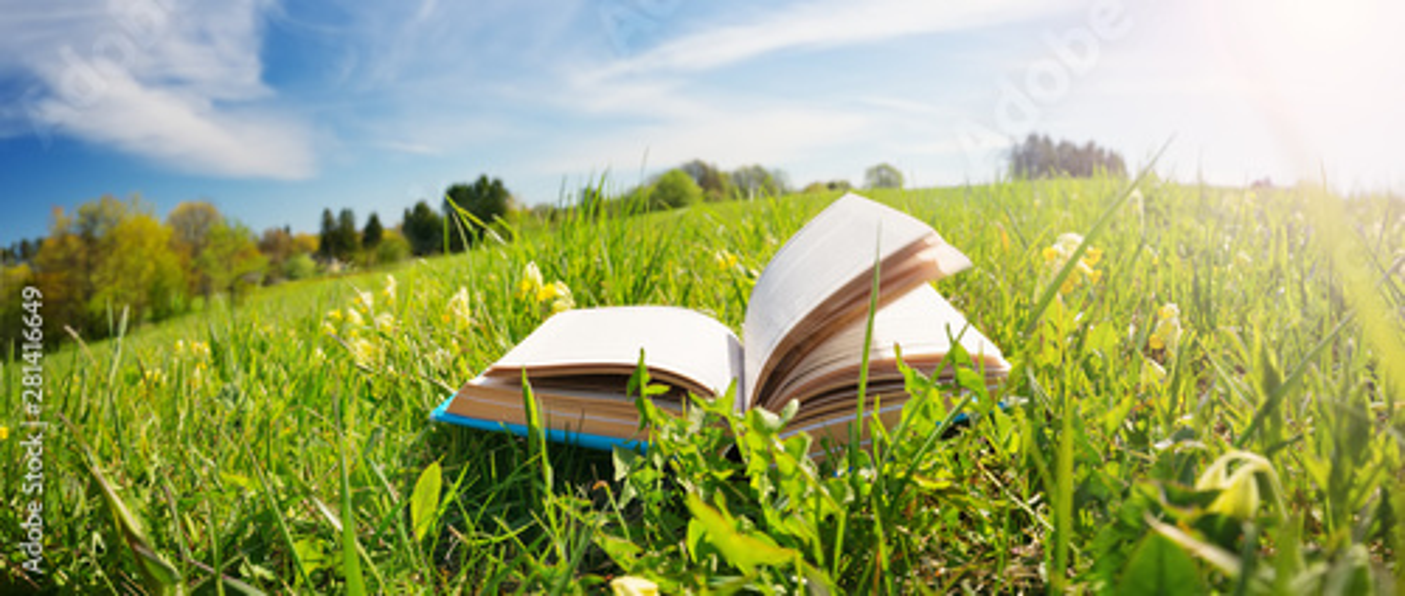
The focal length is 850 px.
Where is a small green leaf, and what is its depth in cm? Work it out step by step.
Position in the image: (734, 541)
Endpoints: (689, 510), (782, 563)
Size in the image = √((782 - 689)² + (563 - 510)²) = 107 px
Physical size ≈ 4.5 cm
Distance = focal length · physical size / size in the image = 850 · 4.5 / 107 = 35.7 cm
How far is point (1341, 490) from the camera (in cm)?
36.7
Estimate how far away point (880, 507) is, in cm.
47.2
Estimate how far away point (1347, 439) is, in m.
0.369
